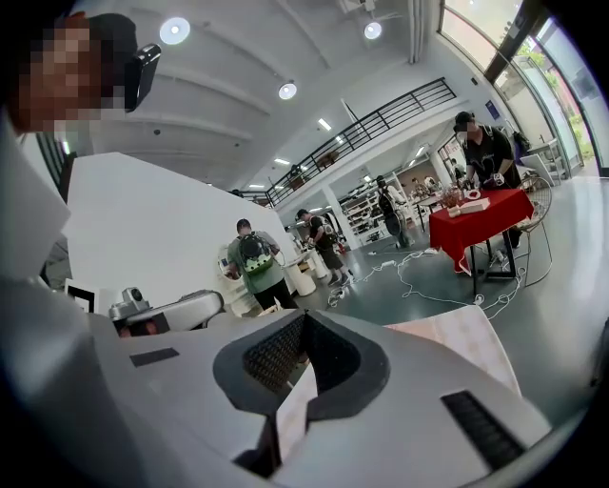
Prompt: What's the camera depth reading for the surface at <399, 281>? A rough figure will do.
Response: 174 cm.

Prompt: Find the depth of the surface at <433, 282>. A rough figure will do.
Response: 131 cm.

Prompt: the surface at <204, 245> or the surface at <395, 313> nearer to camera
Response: The surface at <395, 313>.

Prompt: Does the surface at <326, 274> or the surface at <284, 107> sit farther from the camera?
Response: The surface at <284, 107>.

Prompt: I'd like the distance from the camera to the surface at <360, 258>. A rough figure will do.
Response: 352 cm.

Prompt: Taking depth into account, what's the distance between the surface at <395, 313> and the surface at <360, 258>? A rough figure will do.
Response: 232 cm.

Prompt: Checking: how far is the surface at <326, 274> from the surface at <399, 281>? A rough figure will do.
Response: 197 cm.

